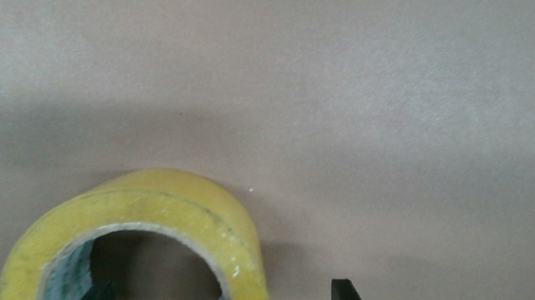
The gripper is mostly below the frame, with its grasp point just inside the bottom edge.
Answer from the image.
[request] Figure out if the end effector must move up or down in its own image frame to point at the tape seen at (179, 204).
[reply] Up.
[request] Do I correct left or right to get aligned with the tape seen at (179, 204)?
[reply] Left.
